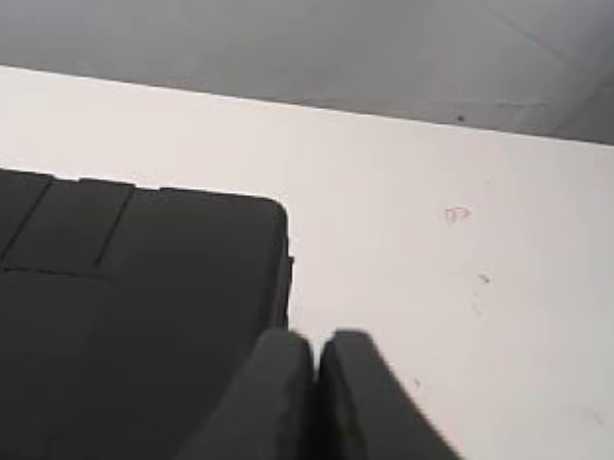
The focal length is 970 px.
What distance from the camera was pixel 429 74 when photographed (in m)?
1.017

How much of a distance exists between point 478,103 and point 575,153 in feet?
1.117

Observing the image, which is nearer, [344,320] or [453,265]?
[344,320]

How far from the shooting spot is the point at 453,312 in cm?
51.2

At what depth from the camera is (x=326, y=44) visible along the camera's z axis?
100.8 cm

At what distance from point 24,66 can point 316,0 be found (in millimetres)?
326

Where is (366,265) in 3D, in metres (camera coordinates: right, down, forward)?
(0.033, 0.020, 0.542)

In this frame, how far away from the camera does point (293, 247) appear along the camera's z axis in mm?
551

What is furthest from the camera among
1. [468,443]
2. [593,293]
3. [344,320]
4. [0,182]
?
[593,293]

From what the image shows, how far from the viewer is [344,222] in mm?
580

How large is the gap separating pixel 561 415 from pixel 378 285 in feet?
0.398

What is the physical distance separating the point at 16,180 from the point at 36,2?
1.961 feet

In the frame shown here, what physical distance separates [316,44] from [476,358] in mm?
591

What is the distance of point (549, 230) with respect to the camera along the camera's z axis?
598mm

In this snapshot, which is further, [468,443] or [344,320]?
[344,320]

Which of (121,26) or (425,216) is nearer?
(425,216)

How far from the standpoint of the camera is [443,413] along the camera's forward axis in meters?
0.443

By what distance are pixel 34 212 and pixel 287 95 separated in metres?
0.624

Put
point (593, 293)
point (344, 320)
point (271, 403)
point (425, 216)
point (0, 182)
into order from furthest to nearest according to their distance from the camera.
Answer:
point (425, 216), point (593, 293), point (344, 320), point (0, 182), point (271, 403)

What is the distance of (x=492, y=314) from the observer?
514mm

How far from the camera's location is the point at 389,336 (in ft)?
1.601

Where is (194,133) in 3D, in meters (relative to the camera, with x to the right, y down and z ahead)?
(-0.077, -0.066, 0.663)

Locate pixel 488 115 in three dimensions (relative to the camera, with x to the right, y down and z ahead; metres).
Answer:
(0.194, -0.122, 1.035)
